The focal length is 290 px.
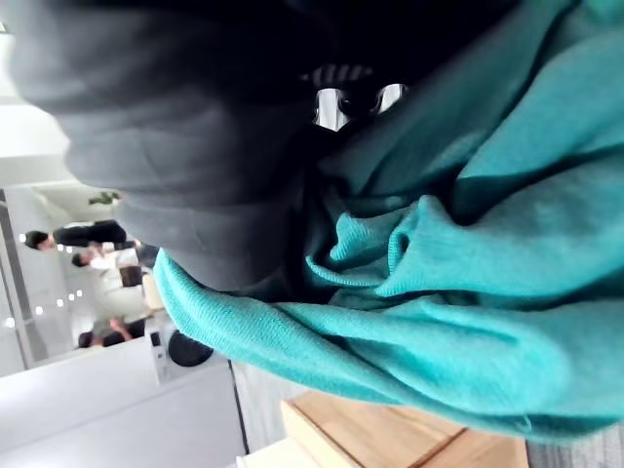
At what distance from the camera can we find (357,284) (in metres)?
0.076

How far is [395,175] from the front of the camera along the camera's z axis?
7.3 cm

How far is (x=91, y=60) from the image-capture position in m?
0.039

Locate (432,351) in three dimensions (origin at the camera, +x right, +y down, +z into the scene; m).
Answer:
(0.028, 0.023, 0.063)

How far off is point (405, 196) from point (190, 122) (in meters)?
0.053

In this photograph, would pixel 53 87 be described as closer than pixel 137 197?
Yes

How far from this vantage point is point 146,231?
73 millimetres

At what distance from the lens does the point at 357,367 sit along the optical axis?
7.0cm

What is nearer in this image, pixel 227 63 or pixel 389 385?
pixel 227 63

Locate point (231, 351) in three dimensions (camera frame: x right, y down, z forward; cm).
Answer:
(-2.1, 3.0, 8.4)

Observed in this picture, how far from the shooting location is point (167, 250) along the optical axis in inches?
2.91

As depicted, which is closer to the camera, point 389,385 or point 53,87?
point 53,87

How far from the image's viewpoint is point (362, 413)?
732mm

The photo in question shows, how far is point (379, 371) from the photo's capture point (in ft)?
0.230

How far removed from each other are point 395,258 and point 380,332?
0.057 feet

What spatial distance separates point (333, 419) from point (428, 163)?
81.5 cm

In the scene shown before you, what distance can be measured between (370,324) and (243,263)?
3.3 centimetres

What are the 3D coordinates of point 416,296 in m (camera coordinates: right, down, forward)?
(0.026, 0.012, 0.069)

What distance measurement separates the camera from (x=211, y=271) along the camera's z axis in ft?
0.235

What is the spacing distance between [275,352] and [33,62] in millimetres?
68

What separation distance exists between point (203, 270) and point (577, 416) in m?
0.091
